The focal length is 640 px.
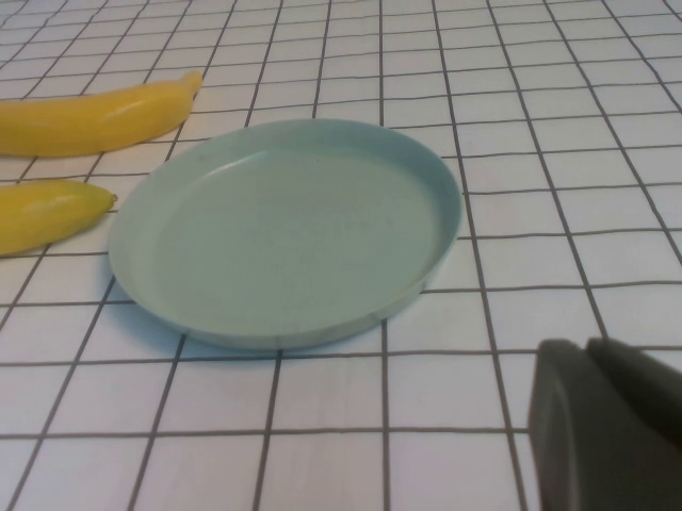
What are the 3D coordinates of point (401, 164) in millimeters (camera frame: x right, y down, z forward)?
(39, -66, 406)

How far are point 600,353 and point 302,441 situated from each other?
180mm

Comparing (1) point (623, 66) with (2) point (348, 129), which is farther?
(1) point (623, 66)

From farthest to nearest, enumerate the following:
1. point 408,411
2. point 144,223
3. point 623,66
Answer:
point 623,66, point 144,223, point 408,411

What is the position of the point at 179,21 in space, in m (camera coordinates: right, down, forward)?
(-0.160, -0.250, 0.656)

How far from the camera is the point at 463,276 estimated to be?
332 millimetres

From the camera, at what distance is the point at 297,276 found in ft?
1.12

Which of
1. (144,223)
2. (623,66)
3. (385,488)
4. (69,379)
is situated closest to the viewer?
(385,488)

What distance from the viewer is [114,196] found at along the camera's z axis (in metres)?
0.39

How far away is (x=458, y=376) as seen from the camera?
0.931 feet

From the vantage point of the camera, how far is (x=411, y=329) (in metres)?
0.31

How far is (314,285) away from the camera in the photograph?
1.095 feet

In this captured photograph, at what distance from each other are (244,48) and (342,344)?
0.38m

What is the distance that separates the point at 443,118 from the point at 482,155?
0.185 feet

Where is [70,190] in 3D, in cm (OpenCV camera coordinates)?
(-15.4, -4.6, 37.6)

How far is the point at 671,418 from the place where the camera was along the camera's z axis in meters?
0.08

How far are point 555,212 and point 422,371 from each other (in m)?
0.14

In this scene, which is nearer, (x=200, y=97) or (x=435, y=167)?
(x=435, y=167)

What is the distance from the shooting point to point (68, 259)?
37.5 cm

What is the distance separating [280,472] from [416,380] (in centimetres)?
7.1

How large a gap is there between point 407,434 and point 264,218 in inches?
6.65

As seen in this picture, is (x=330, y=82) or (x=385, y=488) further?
(x=330, y=82)

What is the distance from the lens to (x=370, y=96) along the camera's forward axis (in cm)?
49.4
